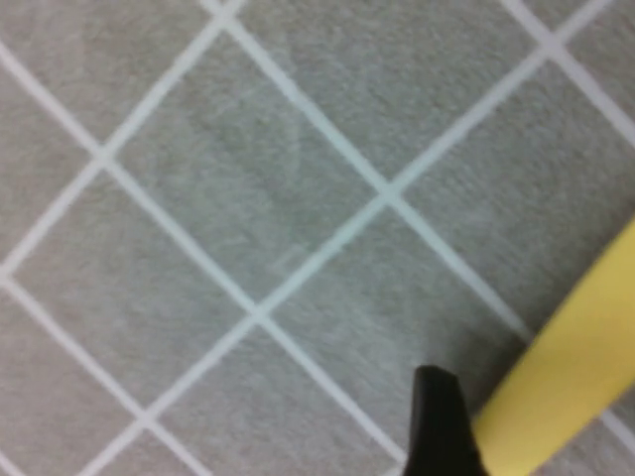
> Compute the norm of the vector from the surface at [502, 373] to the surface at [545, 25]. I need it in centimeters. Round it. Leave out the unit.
7
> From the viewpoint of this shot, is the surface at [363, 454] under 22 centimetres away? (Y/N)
Y
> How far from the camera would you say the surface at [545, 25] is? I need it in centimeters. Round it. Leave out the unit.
10
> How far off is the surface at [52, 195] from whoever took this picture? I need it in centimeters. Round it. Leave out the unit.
13
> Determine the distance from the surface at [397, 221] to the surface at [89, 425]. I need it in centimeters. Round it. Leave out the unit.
9
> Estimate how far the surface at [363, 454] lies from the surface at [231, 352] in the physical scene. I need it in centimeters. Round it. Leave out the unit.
4
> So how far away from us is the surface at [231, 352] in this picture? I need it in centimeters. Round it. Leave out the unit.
13
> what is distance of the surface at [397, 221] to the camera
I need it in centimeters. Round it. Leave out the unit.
12
